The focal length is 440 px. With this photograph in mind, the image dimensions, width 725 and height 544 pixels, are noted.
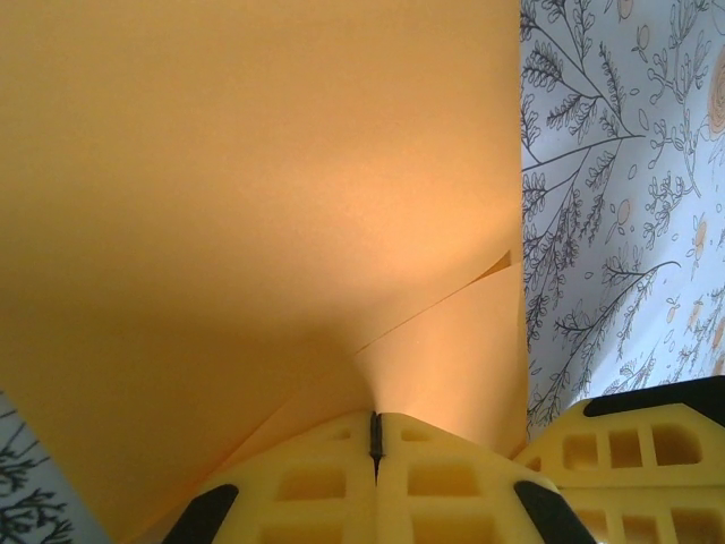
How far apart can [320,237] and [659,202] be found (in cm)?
15.9

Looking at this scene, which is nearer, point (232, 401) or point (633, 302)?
point (232, 401)

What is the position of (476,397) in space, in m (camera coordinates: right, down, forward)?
(0.029, 0.033, 0.117)

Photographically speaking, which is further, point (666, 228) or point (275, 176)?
point (666, 228)

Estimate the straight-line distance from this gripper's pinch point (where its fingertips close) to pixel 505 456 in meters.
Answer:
0.06

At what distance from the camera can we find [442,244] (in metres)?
0.09

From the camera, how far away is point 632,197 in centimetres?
15.5

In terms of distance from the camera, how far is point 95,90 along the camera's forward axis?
5.3 cm

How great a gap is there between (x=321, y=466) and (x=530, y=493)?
3.2 centimetres

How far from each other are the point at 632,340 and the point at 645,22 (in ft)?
0.40

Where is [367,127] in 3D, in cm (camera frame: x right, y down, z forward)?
(0.0, -2.2, 6.8)

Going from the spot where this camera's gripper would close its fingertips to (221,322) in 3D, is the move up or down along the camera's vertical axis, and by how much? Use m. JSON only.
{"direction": "up", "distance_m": 0.027}

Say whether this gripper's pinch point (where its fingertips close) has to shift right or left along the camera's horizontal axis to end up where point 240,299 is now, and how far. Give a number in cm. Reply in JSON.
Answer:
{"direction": "left", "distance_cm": 2.1}

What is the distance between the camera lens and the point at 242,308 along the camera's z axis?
68 millimetres

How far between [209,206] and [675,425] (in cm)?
11.8

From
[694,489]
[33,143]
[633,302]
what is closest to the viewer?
[33,143]

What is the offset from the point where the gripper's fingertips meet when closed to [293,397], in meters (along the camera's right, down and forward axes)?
(-0.015, -0.012, -0.015)

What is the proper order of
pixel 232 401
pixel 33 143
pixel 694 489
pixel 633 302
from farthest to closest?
pixel 633 302
pixel 694 489
pixel 232 401
pixel 33 143

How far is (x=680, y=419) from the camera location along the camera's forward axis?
0.352ft

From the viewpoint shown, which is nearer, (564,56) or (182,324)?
(182,324)

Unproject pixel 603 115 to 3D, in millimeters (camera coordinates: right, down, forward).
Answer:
(71, -47, 130)

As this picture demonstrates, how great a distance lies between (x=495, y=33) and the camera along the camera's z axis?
0.269 feet

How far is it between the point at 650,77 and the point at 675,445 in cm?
11.5

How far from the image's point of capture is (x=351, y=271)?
8.0 cm

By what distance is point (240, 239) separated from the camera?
0.07 meters

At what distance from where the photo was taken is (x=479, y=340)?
0.369ft
